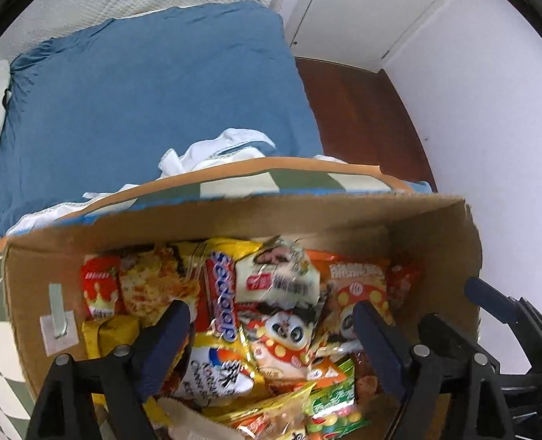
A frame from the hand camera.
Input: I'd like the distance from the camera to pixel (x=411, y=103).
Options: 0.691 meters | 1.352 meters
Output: 1.352 meters
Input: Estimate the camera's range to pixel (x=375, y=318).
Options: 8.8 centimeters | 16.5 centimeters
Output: 8.8 centimeters
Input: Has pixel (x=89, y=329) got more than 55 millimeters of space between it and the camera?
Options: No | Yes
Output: Yes
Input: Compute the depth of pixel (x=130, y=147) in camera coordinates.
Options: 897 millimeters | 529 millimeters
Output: 529 millimeters
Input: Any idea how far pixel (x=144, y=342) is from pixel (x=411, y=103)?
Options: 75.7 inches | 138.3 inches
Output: 75.7 inches
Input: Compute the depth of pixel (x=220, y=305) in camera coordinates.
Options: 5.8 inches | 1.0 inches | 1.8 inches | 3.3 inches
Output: 5.8 inches
